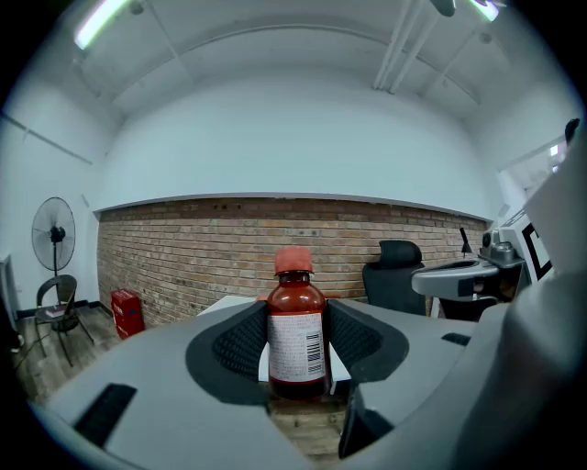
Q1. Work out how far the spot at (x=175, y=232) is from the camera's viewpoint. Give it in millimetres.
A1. 898 millimetres

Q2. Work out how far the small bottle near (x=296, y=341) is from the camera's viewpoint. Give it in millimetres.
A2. 76 millimetres

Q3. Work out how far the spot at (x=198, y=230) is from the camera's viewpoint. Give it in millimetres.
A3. 900 millimetres

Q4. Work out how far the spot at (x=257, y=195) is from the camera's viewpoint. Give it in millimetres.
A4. 829 millimetres

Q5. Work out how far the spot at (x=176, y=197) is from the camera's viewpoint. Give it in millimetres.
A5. 812 millimetres

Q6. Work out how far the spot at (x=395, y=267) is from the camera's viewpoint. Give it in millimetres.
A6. 717 millimetres

